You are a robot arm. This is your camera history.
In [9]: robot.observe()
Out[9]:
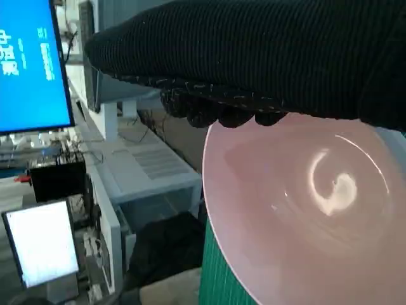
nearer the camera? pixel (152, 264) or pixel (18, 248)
pixel (152, 264)

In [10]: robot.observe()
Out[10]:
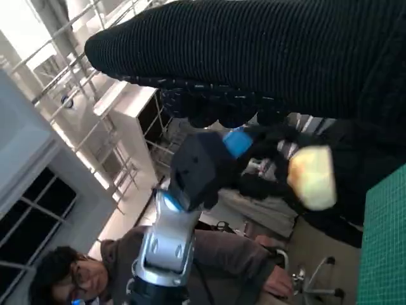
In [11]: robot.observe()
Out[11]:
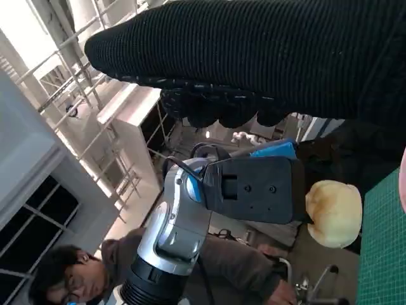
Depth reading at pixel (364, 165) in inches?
approx. 42.8 inches

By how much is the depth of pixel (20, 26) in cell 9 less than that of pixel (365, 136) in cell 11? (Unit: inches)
10.4 inches

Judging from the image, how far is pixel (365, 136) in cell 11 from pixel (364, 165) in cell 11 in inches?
approx. 6.3 inches

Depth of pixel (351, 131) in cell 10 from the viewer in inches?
approx. 45.2 inches

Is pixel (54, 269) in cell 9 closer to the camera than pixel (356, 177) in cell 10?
no

